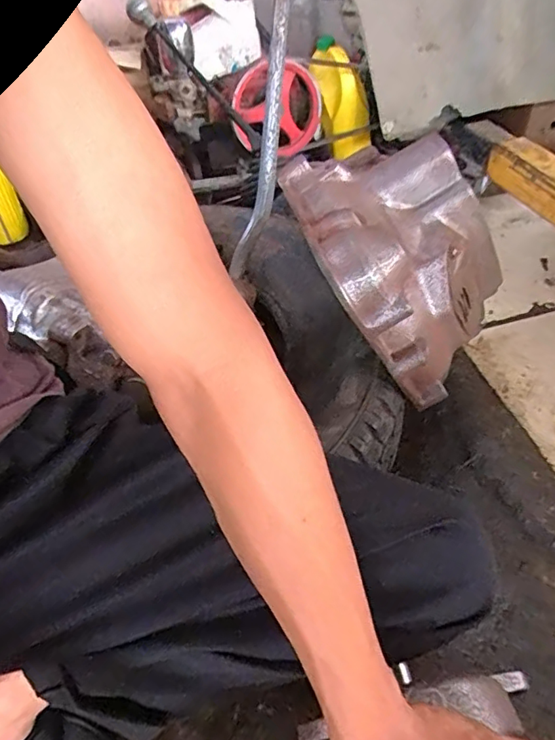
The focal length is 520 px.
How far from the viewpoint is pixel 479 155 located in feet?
3.547

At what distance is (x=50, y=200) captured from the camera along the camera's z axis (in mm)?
223

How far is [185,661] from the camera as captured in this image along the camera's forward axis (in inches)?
15.61

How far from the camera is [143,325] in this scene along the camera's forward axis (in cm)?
24.1

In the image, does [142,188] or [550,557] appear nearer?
[142,188]

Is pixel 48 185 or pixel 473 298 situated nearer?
pixel 48 185

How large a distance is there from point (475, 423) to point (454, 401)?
0.044m

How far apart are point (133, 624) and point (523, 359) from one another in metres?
0.724

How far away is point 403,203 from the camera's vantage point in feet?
1.945

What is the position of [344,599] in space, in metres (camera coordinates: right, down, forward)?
(0.036, 0.124, 0.284)

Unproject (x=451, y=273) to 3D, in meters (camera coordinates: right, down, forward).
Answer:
(0.196, -0.108, 0.590)

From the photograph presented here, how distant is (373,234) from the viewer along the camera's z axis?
544 mm

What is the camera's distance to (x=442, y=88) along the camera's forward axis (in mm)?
1114

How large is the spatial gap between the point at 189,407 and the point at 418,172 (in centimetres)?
44.5

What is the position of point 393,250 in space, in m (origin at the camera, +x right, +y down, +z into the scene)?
(0.116, -0.120, 0.525)

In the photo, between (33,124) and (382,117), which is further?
(382,117)

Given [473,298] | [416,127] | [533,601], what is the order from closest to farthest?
[533,601], [473,298], [416,127]

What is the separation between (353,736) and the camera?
286 mm

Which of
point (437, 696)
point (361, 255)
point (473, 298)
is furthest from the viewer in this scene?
point (473, 298)

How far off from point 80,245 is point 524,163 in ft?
3.196

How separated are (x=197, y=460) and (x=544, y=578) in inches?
19.87

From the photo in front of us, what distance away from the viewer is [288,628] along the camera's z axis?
0.289 meters

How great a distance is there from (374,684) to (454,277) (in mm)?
433
